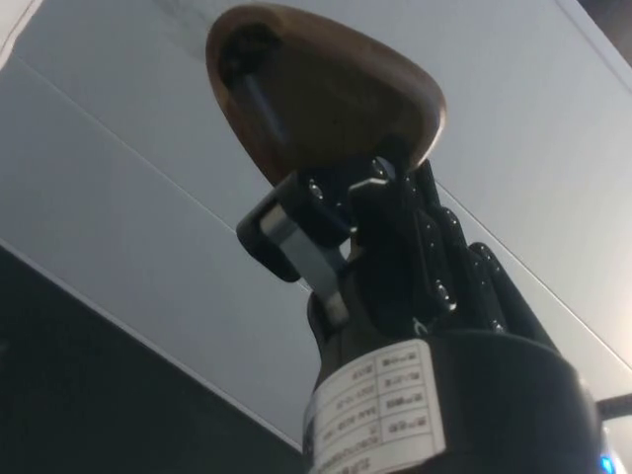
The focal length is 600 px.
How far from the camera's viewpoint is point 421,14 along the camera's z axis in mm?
1158

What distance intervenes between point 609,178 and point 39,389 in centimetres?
134.4

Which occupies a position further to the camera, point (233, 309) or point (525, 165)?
point (233, 309)

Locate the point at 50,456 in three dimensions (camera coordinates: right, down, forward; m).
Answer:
(-0.576, 0.451, 1.307)

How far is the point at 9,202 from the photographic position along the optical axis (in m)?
1.350

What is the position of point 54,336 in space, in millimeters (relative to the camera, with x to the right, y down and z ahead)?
(-606, 204, 1396)

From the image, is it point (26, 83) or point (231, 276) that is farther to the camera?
point (231, 276)

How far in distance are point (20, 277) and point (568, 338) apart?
53.51 inches

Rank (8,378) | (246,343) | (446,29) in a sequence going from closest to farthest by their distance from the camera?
1. (446,29)
2. (8,378)
3. (246,343)

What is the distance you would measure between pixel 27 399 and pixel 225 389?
1.724 ft

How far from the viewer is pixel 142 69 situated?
1239mm

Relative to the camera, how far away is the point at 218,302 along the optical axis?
5.007 feet

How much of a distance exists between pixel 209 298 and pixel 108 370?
0.295 m

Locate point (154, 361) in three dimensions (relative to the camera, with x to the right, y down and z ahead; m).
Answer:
(-0.425, 0.297, 1.568)

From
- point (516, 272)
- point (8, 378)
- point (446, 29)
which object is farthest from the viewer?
point (516, 272)

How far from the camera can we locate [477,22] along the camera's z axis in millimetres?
1172

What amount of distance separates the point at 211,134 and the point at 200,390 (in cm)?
72.3

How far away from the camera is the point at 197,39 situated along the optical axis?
1.209 meters

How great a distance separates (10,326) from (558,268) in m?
1.268

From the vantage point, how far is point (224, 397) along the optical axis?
1688mm

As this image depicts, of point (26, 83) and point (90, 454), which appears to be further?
point (90, 454)

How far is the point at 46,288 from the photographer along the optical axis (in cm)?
142.5

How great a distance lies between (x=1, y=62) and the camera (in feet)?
1.937
